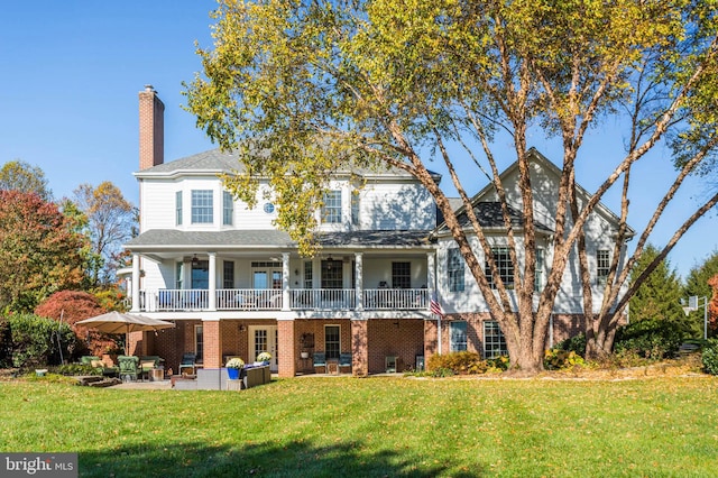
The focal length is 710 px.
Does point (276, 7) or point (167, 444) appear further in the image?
point (276, 7)

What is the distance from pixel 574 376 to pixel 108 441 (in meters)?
14.6

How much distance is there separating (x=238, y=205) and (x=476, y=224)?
11.2m

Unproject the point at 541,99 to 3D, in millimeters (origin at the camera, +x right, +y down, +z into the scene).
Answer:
(5481, -4199, 21281)

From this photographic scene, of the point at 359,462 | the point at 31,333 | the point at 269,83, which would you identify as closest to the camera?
the point at 359,462

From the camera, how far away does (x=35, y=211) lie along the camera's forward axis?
116 ft

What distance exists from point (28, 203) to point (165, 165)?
941cm

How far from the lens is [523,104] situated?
21.4 meters

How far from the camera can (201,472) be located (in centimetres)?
971

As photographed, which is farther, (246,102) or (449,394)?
(246,102)

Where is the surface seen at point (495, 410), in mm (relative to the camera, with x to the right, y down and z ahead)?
(2771, 3478, 14391)

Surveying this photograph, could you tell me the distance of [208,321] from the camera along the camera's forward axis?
90.8ft

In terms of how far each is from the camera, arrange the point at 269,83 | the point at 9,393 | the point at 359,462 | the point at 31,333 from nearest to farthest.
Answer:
the point at 359,462 → the point at 9,393 → the point at 269,83 → the point at 31,333

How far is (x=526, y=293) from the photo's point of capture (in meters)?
22.6

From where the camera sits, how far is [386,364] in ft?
94.8

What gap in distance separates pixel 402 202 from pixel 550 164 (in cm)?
639

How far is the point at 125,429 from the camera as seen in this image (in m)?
12.3

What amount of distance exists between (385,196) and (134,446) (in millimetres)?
20717

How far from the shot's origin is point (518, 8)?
18875 millimetres

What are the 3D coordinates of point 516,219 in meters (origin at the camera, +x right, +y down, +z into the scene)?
(6.14, -0.76, 27.58)

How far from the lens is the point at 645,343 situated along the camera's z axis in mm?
24984

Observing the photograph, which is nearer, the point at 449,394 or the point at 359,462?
the point at 359,462

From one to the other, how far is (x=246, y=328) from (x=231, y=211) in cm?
507
